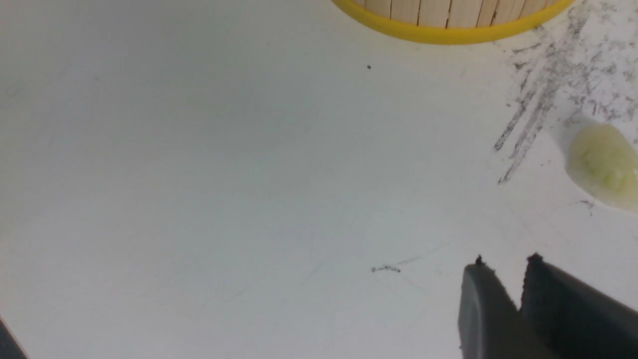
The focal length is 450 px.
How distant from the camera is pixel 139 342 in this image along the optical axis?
271 millimetres

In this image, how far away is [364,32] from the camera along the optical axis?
33.1 centimetres

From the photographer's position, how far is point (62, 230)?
0.304 m

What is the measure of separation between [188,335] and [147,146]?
0.135m

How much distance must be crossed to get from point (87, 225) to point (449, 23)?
0.898ft

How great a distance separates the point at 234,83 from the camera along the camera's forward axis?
1.082 ft

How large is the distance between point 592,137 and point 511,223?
0.069 meters

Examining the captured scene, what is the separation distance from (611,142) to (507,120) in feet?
0.197

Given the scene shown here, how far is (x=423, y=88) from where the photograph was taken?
0.308m

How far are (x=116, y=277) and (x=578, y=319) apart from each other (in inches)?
10.75

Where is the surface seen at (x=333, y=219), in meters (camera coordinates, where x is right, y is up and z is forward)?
(0.003, -0.020, 0.283)

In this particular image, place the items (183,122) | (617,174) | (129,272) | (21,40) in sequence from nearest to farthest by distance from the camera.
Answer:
(617,174) < (129,272) < (183,122) < (21,40)

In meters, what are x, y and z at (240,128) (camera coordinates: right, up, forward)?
(-0.061, 0.042, 0.315)

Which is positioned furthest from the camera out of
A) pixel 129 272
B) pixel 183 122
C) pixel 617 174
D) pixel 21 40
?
pixel 21 40

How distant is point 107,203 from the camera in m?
0.307

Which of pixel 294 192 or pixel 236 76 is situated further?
pixel 236 76

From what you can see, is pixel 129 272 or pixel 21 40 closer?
pixel 129 272

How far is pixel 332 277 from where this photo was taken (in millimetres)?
270

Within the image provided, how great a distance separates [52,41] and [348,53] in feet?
0.799

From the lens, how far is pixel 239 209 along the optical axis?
11.55 inches

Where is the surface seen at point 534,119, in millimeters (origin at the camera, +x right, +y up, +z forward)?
(131, 44, 290)

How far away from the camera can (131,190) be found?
309 millimetres
